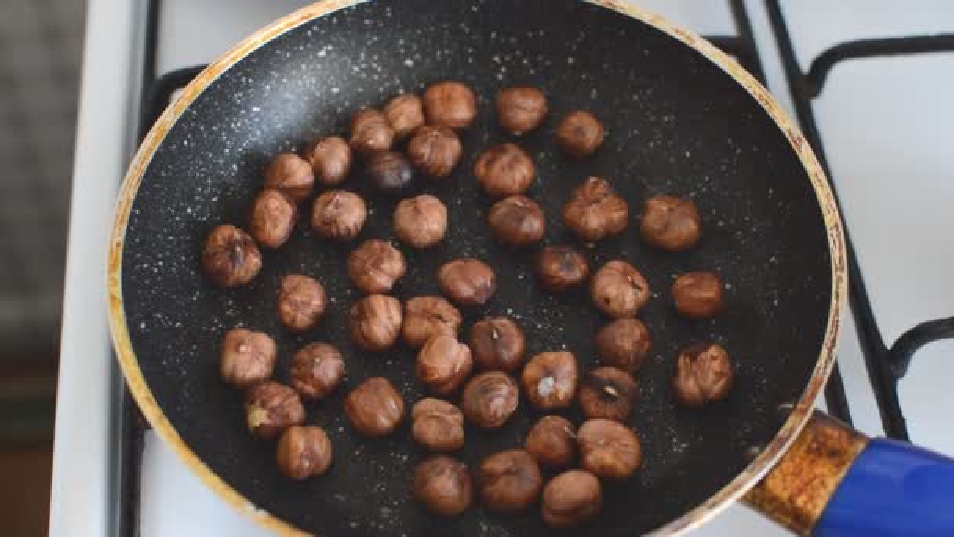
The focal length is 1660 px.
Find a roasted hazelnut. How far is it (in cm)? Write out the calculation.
Location: (509, 481)
Opposite edges: (480, 500), (535, 463)
Apparent span = sqrt((535 - 480)^2 + (500 - 463)^2) = 66 px
Real span ≈ 1.5 cm
Distance = focal length * real span / apparent span = 1660 * 1.5 / 66 = 37.7 cm
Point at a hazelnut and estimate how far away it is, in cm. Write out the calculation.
Location: (595, 211)
Opposite edges: (564, 206), (628, 215)
Apparent span = sqrt((628 - 564)^2 + (215 - 206)^2) = 65 px
Real span ≈ 1.6 cm
Distance = focal length * real span / apparent span = 1660 * 1.6 / 65 = 40.9 cm
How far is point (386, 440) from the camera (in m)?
0.386
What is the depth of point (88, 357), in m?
0.380
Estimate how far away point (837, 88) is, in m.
0.441
